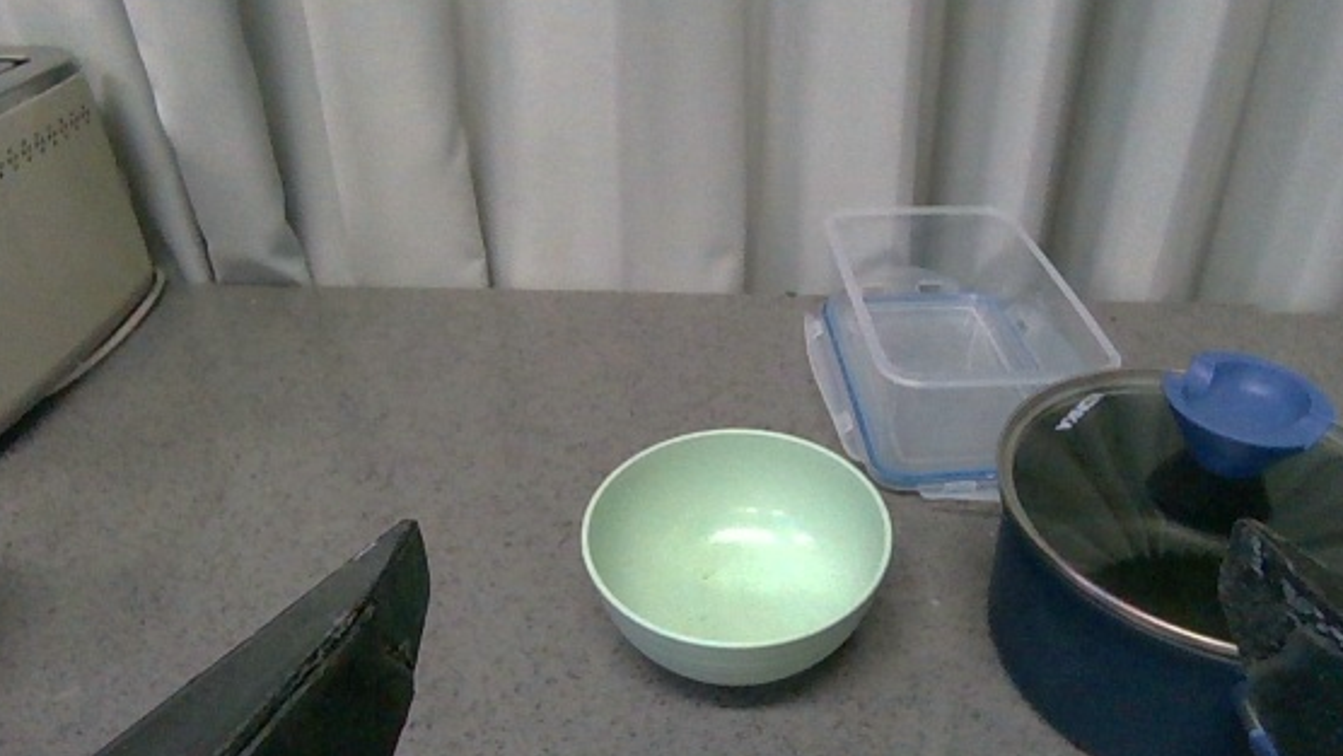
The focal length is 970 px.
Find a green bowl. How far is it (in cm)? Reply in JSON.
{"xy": [735, 544], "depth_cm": 48.0}
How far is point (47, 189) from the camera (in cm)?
59.6
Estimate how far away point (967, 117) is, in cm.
68.1
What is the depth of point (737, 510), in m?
0.484
